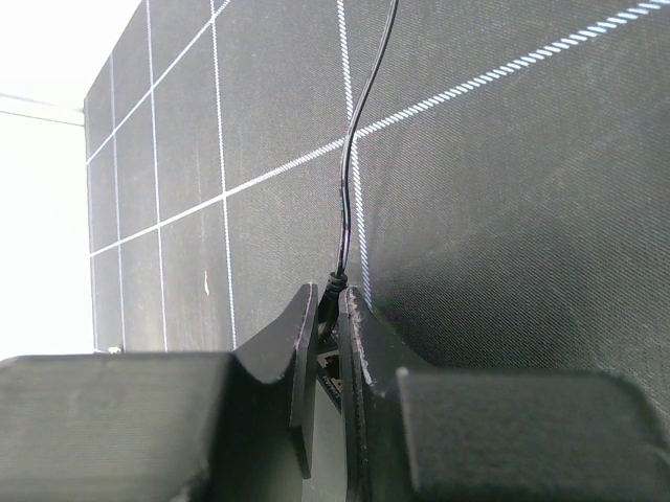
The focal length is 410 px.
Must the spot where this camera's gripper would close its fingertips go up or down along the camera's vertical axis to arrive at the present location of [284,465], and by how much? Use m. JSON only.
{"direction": "down", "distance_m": 0.018}

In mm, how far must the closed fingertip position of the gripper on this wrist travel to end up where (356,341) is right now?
55

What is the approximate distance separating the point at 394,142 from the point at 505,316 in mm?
69

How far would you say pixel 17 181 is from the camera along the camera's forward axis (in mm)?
463

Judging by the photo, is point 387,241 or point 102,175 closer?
point 387,241

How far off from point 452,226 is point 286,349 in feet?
0.222

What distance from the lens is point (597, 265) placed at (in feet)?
0.325

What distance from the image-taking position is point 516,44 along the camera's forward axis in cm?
11.3

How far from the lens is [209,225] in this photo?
24.8cm

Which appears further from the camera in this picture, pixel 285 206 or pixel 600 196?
pixel 285 206

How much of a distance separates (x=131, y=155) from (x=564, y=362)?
36.4 centimetres

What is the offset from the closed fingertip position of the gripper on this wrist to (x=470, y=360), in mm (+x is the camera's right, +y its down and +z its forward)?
(43, 15, -26)

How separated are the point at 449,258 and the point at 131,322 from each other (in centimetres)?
32.1

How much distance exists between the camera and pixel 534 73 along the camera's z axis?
109 mm

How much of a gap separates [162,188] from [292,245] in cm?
16.3

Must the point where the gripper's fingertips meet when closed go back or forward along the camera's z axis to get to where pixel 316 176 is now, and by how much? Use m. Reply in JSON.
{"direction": "forward", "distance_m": 0.027}

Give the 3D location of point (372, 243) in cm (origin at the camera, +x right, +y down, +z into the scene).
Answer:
(1.3, -0.3, 15.2)

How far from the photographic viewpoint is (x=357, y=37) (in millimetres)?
157

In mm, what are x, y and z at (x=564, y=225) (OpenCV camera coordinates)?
(58, -6, 104)

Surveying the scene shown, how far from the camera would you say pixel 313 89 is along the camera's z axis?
177 millimetres

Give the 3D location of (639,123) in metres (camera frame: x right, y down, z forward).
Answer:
(0.069, -0.029, 0.092)

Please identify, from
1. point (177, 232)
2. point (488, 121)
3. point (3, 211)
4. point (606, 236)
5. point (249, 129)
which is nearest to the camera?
point (606, 236)

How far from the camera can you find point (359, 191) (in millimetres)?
157

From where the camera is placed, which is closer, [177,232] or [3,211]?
[177,232]

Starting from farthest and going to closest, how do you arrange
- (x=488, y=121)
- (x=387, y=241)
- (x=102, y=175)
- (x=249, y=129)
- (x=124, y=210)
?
(x=102, y=175), (x=124, y=210), (x=249, y=129), (x=387, y=241), (x=488, y=121)

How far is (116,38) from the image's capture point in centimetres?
38.7

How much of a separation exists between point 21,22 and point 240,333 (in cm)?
36.1
